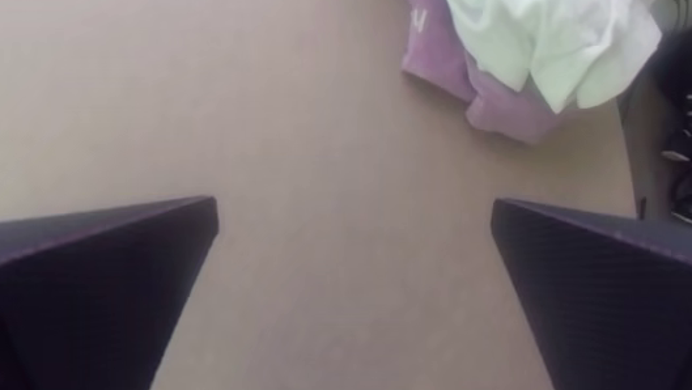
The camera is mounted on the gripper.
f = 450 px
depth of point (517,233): 0.10 m
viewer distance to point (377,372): 0.28 m
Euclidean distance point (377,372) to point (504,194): 0.15 m
